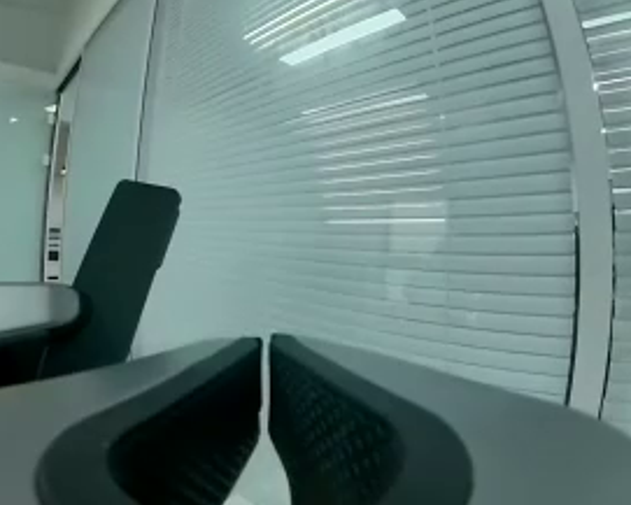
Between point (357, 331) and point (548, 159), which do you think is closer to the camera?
point (548, 159)

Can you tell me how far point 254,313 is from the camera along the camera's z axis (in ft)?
2.194

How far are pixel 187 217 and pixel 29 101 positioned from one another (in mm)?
2502

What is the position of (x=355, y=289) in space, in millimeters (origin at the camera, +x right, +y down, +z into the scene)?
(59, 56, 533)

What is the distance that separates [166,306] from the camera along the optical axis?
0.880m

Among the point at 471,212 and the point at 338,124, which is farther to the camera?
the point at 338,124

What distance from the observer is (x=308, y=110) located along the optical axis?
57.0 centimetres

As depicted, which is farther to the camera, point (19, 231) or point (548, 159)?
point (19, 231)

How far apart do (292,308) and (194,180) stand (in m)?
0.403

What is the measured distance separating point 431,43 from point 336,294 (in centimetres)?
39.5

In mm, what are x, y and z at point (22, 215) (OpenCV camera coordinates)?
(-2209, -185, 2149)

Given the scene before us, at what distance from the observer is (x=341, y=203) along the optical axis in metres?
0.539

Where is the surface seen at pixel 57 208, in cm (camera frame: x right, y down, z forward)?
(-194.9, -26.0, 225.2)

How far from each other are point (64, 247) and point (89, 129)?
2.199 ft

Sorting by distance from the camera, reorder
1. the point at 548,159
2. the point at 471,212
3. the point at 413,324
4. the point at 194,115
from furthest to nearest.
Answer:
the point at 194,115, the point at 413,324, the point at 471,212, the point at 548,159

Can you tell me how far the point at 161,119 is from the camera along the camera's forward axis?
896 millimetres

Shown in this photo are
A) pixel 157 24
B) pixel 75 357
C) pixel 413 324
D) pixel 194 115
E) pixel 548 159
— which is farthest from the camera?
pixel 157 24

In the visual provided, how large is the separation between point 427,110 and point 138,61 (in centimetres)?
108.6

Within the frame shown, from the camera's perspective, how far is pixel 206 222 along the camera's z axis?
29.99 inches

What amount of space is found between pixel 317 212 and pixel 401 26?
318mm

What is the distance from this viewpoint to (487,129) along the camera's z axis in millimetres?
393

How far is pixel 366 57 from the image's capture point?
48.7 cm

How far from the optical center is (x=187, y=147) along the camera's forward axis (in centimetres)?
81.0
